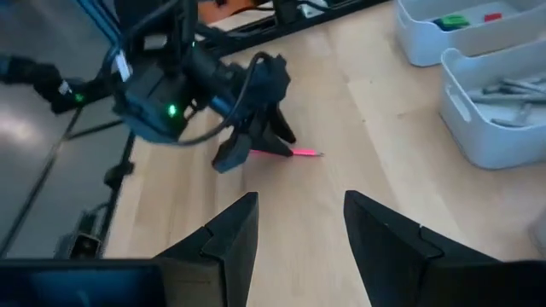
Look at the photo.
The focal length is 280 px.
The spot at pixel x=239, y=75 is 13.4 centimetres above the table.
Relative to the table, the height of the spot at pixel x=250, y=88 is 12.9 centimetres.
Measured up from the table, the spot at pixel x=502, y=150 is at 4.2 centimetres.
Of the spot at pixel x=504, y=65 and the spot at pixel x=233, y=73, the spot at pixel x=233, y=73 is higher.
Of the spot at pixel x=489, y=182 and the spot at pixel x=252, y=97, the spot at pixel x=252, y=97 is higher.
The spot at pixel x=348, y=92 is 0.0 centimetres above the table.
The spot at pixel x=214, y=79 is 14.9 centimetres above the table.
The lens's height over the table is 32.1 centimetres.
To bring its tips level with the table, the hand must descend 22.4 centimetres.
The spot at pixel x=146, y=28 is 22.1 centimetres above the table.
